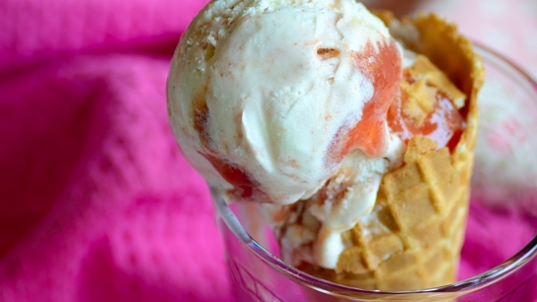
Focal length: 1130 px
How far apart are the glass rim located at 452,287 and the golden waffle cone located at 411,247 in real space, point to point? Use a full sentence.

Measured point to point, the glass rim located at 452,287 and the golden waffle cone located at 411,247 are 2.4 centimetres apart.

what is distance of the golden waffle cone located at 411,247 to the camera
Use a full sentence.

The golden waffle cone located at 411,247 sits 27.5 centimetres from the camera.

What's the depth to point 135,277? Tell me briefly.

The distance between the lens and point 135,277 is 35.2 centimetres.

